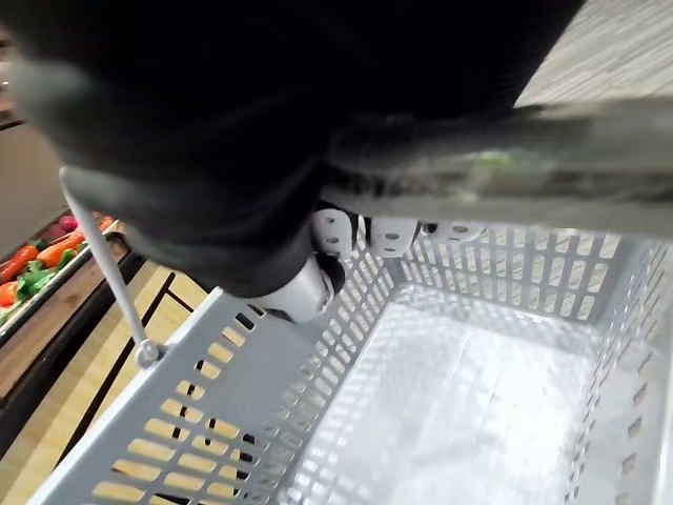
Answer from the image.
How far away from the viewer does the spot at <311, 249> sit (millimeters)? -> About 96 millimeters
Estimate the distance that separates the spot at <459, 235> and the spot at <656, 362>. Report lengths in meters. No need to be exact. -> About 0.09 meters
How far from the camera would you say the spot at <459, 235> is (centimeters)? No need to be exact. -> About 10 centimeters
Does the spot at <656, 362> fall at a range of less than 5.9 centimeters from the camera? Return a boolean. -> False
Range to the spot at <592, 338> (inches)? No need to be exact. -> About 11 inches
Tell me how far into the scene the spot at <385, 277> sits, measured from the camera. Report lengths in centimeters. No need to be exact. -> About 35 centimeters
